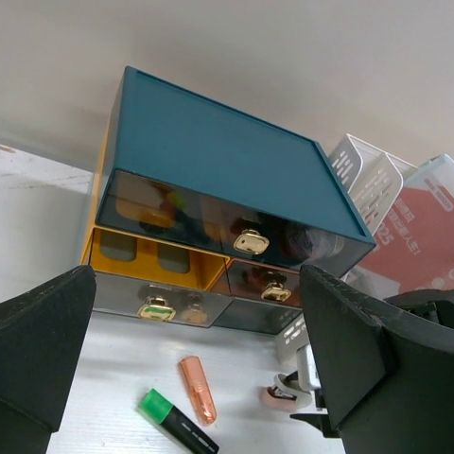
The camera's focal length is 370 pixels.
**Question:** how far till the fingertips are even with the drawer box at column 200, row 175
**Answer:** approx. 20.8 centimetres

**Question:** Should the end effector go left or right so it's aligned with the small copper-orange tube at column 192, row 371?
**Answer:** left

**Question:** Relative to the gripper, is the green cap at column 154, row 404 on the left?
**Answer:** yes

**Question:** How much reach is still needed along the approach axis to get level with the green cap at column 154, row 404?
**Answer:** approx. 3.1 centimetres

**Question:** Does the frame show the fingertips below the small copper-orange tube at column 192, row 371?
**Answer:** no

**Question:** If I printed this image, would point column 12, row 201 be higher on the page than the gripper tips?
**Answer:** yes

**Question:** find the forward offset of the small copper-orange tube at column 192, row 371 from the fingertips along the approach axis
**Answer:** approx. 7.9 centimetres

